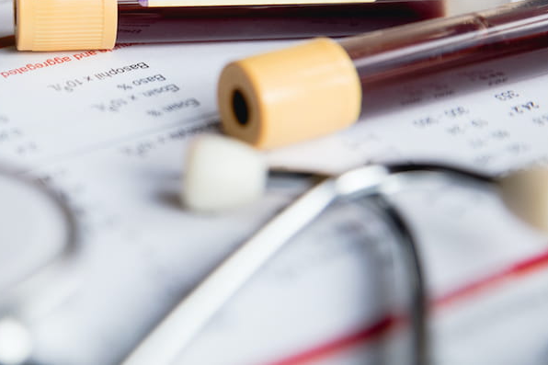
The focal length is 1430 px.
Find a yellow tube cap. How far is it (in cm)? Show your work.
Pixel: (290, 95)
Opposite edges: (218, 109), (358, 80)
Size in pixels = √((358 - 218)² + (109 - 80)²) = 143 px
True size ≈ 2.6 cm
Depth = focal length × true size / size in pixels = 1430 × 2.6 / 143 = 26.0 cm
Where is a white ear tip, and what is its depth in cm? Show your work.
Pixel: (222, 174)
Opposite edges: (183, 185), (263, 162)
Size in pixels = √((263 - 183)² + (185 - 162)²) = 83 px
True size ≈ 1.4 cm
Depth = focal length × true size / size in pixels = 1430 × 1.4 / 83 = 24.1 cm
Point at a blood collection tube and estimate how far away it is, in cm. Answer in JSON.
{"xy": [238, 1], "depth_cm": 29.3}
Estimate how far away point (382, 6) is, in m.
0.297
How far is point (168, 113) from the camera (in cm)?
27.8
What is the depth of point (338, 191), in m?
0.244
